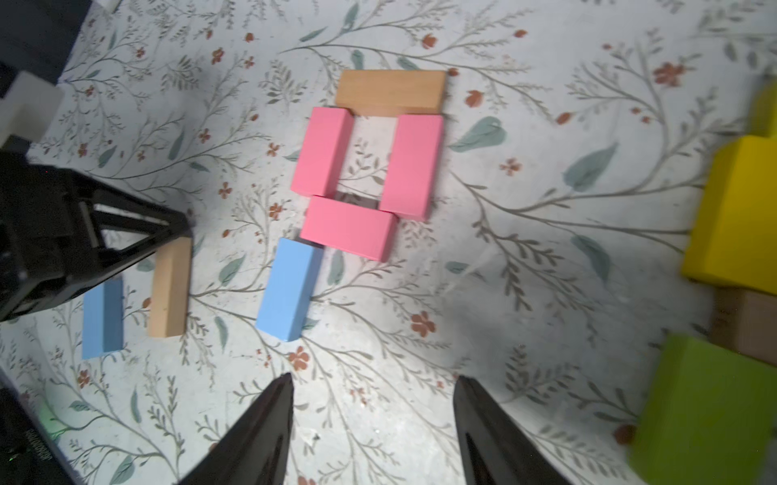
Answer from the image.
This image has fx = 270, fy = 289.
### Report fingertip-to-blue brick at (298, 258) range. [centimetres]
10.9 cm

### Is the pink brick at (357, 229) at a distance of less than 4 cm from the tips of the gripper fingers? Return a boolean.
false

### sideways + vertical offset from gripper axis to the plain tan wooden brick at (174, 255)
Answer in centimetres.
16.7 cm left; 2.3 cm down

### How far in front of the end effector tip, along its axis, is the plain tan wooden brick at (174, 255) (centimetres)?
12.9 cm

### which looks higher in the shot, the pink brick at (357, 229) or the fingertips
the pink brick at (357, 229)

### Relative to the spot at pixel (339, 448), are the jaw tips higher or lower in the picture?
higher

